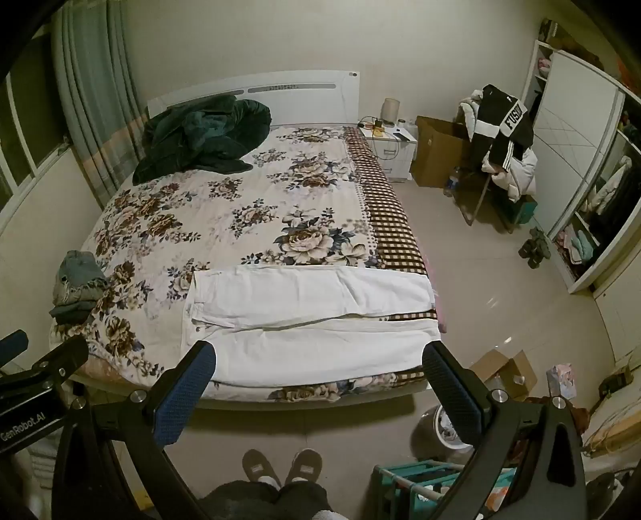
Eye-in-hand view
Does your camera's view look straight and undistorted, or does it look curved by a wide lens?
It looks wide-angle, with noticeable curving and stretching towards the edges.
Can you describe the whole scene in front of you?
I'm looking at a lived-in bedroom, with a large bed in the middle that has clothing spread and piled on it. A bedside table, a cardboard box and a chair heaped with clothes stand beyond it, next to an open wardrobe on the right. My grippers are in the foreground, and a person's legs and slippers are visible at the bottom.
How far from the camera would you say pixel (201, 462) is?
78 centimetres.
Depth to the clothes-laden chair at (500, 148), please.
127 centimetres.
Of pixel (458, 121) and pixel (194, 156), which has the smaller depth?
Pixel (194, 156).
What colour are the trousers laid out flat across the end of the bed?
They are white.
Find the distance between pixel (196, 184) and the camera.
118 centimetres.
